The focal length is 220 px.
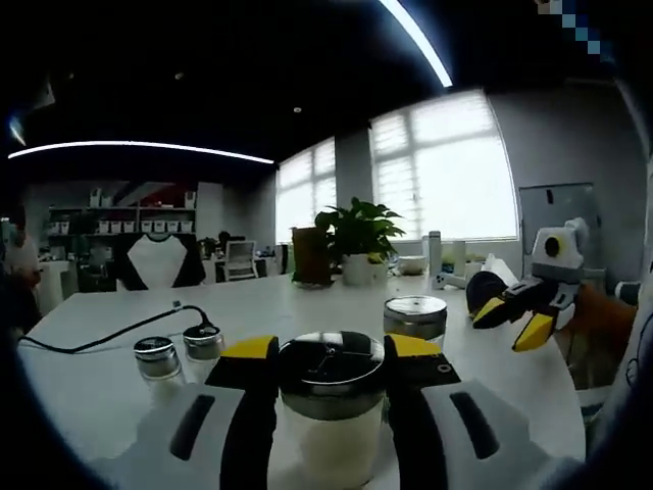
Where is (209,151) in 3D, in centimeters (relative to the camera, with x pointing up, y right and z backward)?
(159.6, -217.8, -306.9)

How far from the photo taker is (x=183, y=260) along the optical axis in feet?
2.793

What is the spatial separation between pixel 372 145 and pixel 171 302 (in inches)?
113.39

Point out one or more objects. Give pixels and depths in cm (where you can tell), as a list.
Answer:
- black cable [102, 338]
- seasoning bottle [332, 408]: 8.1 cm
- metal lid [414, 317]: 14.6 cm
- green plant [351, 240]: 89.5 cm
- big white table [112, 408]

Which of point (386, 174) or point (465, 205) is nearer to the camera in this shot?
point (465, 205)

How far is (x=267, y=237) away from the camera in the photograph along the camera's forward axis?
14.769ft

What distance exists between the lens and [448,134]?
6.600ft

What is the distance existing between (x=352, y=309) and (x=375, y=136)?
2761mm

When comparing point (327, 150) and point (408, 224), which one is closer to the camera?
point (408, 224)

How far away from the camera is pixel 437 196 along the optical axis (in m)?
2.183

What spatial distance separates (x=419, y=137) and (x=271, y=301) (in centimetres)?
253.4

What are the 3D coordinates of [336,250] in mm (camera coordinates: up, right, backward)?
(-34, 10, -929)

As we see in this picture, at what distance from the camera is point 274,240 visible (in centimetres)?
433.5

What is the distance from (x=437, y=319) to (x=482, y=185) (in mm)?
2321

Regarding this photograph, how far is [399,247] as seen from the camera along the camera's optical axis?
8.060 feet

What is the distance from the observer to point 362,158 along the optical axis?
2808mm

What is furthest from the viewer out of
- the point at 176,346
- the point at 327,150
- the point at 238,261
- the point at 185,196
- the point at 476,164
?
the point at 185,196

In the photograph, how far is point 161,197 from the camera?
360.8 cm
